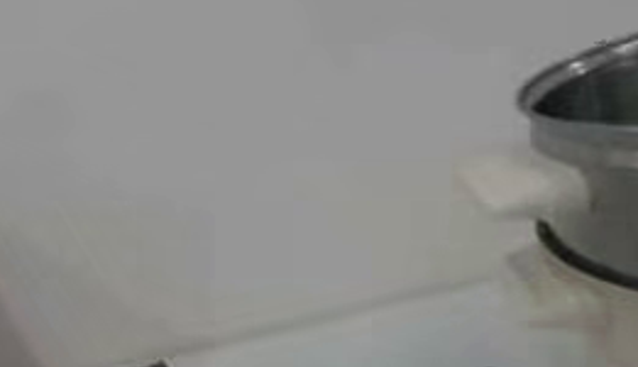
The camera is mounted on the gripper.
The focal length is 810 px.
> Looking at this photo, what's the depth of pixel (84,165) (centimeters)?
73.5
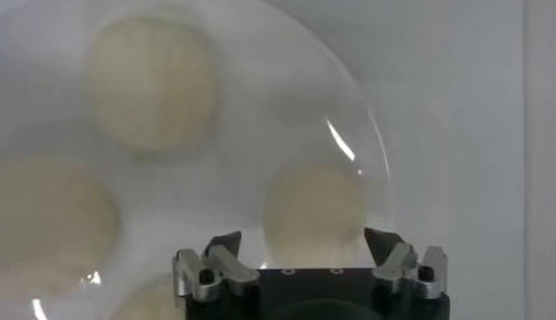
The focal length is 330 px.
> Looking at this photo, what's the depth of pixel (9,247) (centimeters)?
19.5
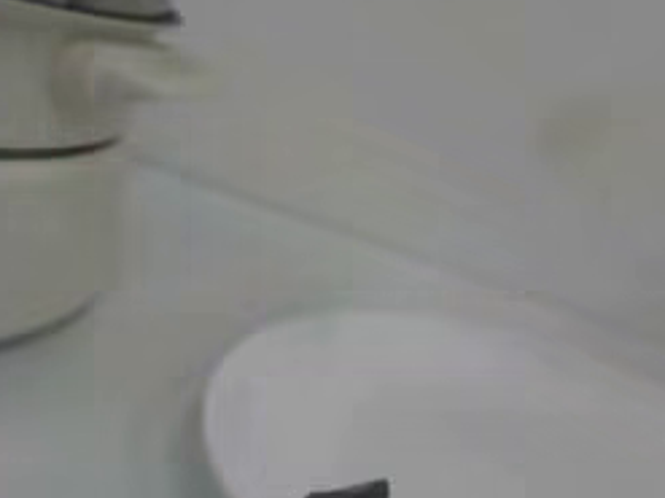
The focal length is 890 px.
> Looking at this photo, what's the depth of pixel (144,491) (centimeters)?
34.2
